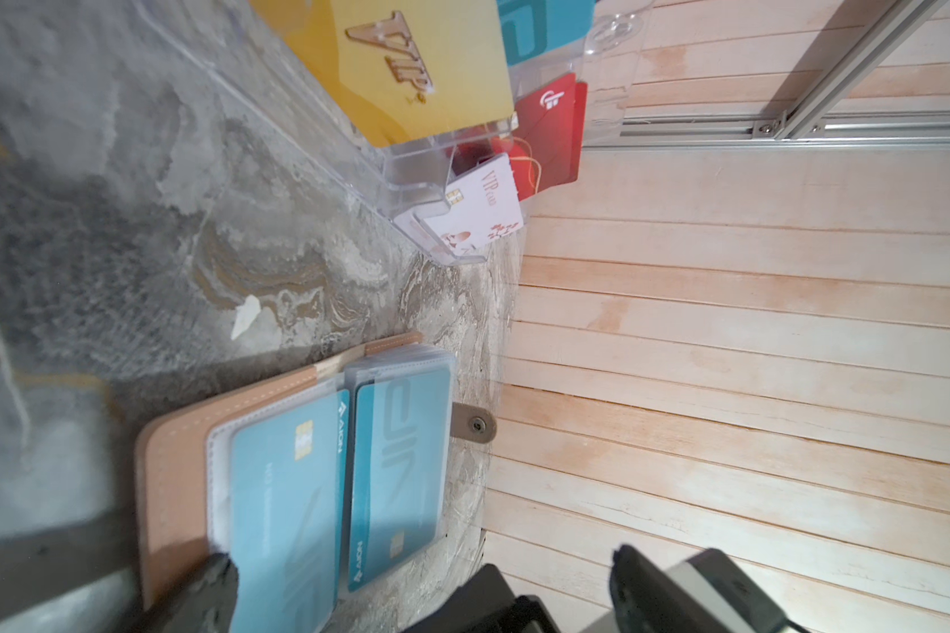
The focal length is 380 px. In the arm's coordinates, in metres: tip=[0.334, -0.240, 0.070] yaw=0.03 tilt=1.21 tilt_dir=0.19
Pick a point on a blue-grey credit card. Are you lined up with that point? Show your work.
Blue-grey credit card: at (403, 407)
Spot straight below the gripper: (265, 522)
Offset right in the picture ≈ 0.068 m
Offset up in the picture ≈ 0.005 m
Picture right, in the arm's axes = (cos(yaw), sin(yaw)) = (cos(0.03), sin(0.03)) = (1.000, 0.030)
Picture up, in the arm's axes = (-sin(yaw), cos(yaw)) = (-0.030, 1.000)
Move = offset right * picture right + offset up * picture up = 0.068 * (1.000, 0.030) + 0.005 * (-0.030, 1.000) = (0.068, 0.007) m
New position = tip + move = (0.334, -0.240) + (0.068, 0.007) = (0.402, -0.233) m
Distance to move = sqrt(0.068^2 + 0.007^2) = 0.068 m
Lined up (within 0.02 m)? 0.068 >= 0.02, so no
